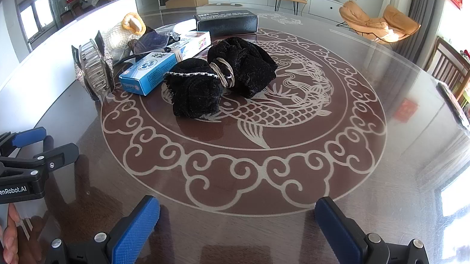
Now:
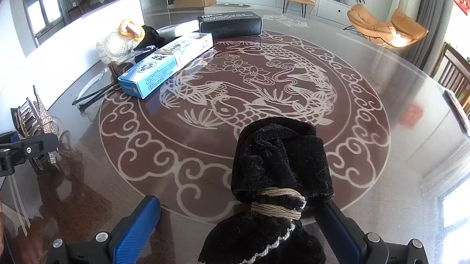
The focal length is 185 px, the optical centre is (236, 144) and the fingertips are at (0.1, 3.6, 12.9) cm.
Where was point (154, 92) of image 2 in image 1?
[155, 89]
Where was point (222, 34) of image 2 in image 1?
[219, 33]
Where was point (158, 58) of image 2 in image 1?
[158, 56]
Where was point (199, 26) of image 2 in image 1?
[196, 25]
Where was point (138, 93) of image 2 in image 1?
[140, 90]
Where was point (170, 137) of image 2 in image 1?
[175, 132]
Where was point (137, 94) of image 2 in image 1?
[139, 91]
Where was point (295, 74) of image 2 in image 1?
[292, 69]
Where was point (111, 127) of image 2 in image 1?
[113, 125]
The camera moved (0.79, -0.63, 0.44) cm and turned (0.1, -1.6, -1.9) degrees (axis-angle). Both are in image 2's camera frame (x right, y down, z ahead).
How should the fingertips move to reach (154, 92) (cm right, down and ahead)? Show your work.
Match in image 1: (155, 89)
Lens distortion: too large to triangulate
Estimated depth ≈ 18.6 cm
Right of the camera ≈ -9.2 cm
Down from the camera ≈ -5.8 cm
From the fingertips = (right, down, depth) - fingertips = (-9.2, -5.8, 18.6) - (0.1, 3.6, 12.9) = (-9.3, -9.4, 5.7) cm
Between the fingers? no
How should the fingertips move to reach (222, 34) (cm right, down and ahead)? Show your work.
Match in image 1: (219, 33)
Lens distortion: too large to triangulate
Estimated depth ≈ 26.4 cm
Right of the camera ≈ -2.3 cm
Down from the camera ≈ -18.0 cm
From the fingertips = (right, down, depth) - fingertips = (-2.3, -18.0, 26.4) - (0.1, 3.6, 12.9) = (-2.4, -21.6, 13.5) cm
Between the fingers? no
